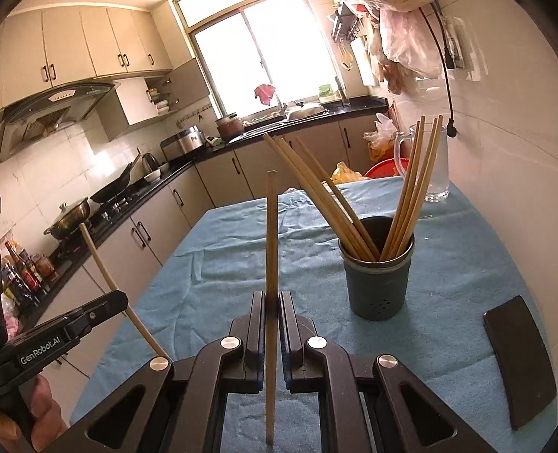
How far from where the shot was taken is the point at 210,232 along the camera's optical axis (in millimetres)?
569

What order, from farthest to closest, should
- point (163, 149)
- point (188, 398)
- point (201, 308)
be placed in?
point (163, 149), point (201, 308), point (188, 398)

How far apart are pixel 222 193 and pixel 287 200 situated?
4.120 feet

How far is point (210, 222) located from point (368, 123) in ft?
3.82

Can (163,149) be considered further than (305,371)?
Yes

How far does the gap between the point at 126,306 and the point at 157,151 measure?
221.6 cm

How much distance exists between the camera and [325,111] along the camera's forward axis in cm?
145.8

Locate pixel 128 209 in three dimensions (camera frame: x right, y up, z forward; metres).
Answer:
(-0.788, 0.099, 1.015)

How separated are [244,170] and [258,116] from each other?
0.71 meters

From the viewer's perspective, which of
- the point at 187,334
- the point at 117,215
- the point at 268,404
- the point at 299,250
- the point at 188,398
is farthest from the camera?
the point at 117,215

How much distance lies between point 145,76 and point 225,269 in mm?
2007

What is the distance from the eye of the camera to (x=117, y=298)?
5.75 inches

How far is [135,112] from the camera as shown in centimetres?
134.1

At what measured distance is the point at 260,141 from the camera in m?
1.46

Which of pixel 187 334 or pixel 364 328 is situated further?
pixel 187 334

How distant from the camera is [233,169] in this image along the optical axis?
1607 millimetres

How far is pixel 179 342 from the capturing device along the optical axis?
291mm

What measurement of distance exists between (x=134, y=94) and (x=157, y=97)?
40.2cm

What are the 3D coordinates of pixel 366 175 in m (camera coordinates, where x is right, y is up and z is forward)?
(0.379, 0.221, 0.920)

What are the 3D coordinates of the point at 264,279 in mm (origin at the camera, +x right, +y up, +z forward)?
(-24, -87, 366)

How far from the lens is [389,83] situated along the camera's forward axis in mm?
792

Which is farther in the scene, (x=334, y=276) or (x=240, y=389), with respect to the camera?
(x=334, y=276)

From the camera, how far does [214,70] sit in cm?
173.9
